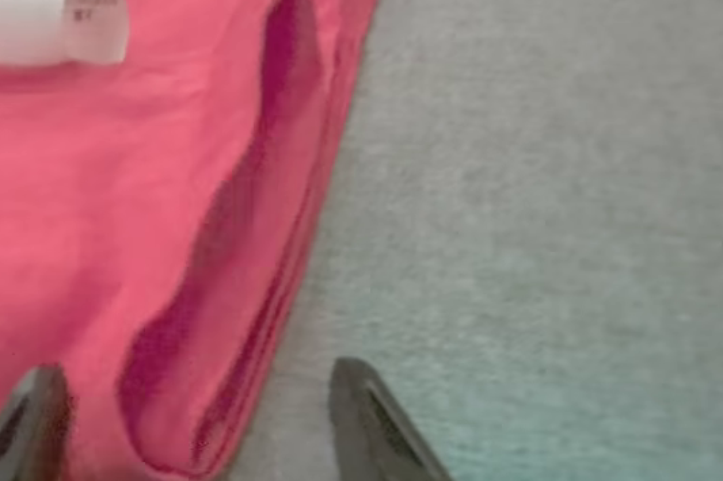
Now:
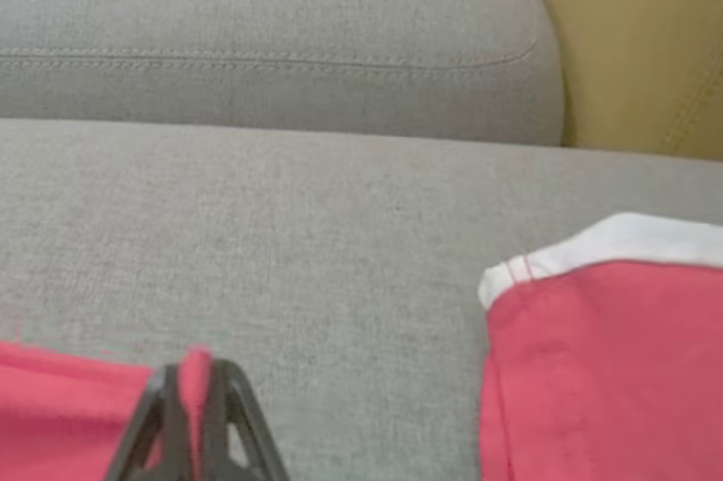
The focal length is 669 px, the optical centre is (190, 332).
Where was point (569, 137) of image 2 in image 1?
out of view
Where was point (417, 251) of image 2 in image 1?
out of view
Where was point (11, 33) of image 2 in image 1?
out of view
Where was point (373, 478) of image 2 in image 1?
out of view
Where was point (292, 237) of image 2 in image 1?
out of view
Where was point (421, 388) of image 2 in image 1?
out of view
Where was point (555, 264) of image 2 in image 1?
out of view
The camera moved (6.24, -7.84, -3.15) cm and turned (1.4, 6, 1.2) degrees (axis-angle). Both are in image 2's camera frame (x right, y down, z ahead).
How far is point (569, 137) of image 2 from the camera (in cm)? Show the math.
In image 1: out of view, so can't triangulate
Depth ~ 45.0 cm
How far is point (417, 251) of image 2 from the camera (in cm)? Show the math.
In image 1: out of view, so can't triangulate
Depth ~ 23.4 cm
